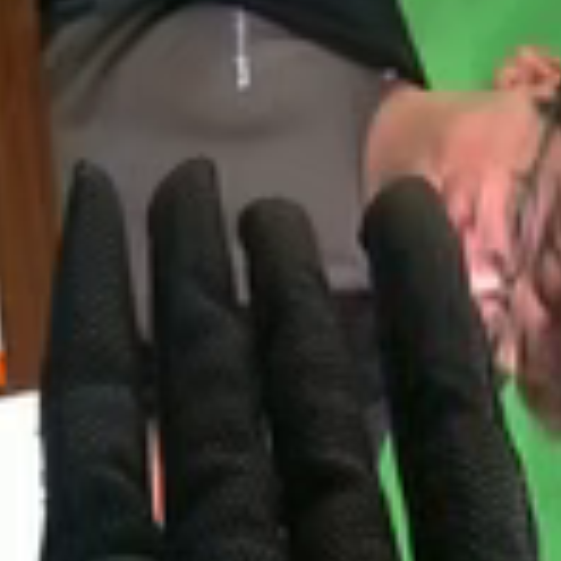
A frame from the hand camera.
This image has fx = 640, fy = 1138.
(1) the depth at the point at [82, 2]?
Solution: approximately 529 mm
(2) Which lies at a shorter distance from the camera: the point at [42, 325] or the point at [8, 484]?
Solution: the point at [8, 484]
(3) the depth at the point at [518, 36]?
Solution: approximately 1467 mm
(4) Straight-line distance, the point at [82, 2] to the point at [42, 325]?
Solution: approximately 162 mm
